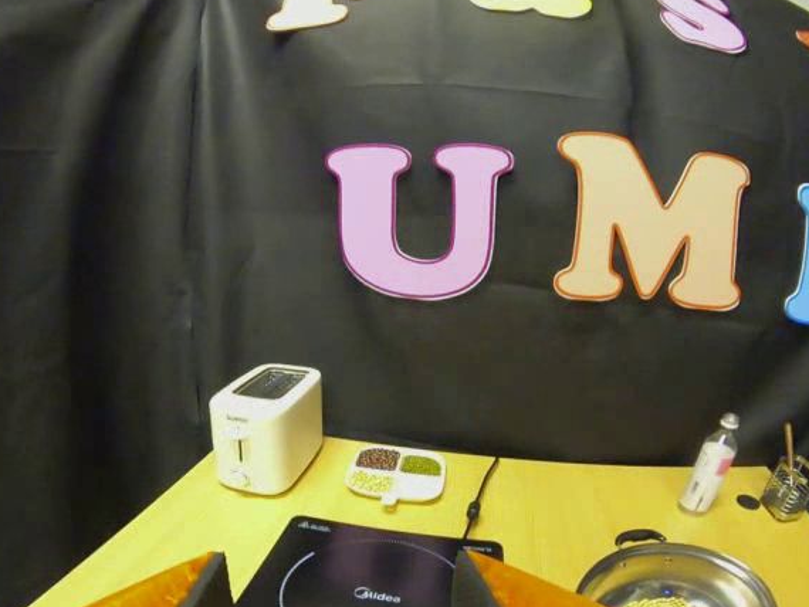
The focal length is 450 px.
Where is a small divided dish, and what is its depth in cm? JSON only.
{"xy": [396, 474], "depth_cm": 71.0}
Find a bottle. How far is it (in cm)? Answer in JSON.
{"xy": [718, 446], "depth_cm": 49.7}
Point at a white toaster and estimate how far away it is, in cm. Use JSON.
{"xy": [264, 410], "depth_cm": 62.3}
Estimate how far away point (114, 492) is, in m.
0.790
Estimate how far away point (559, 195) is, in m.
0.623
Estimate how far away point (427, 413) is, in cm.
81.3
